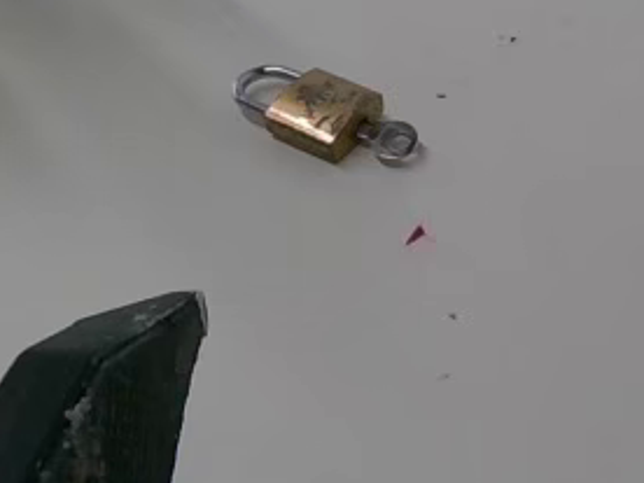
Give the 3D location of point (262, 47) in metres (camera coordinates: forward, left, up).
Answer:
(0.269, 0.016, 0.056)

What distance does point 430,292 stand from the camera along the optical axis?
205 mm

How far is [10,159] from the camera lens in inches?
9.80

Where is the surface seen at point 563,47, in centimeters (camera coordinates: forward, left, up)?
(25.5, -6.9, 5.5)

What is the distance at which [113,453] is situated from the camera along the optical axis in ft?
0.255

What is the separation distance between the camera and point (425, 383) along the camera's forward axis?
186 mm

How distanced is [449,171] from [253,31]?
0.082m

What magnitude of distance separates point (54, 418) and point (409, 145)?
6.80 inches

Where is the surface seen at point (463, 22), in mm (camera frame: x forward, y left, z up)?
(268, -42, 65)

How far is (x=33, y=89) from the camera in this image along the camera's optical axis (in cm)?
26.7

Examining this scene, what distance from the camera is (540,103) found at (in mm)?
242

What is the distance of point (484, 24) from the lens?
266 millimetres

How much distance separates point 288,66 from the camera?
262 millimetres

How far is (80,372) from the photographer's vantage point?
0.076m
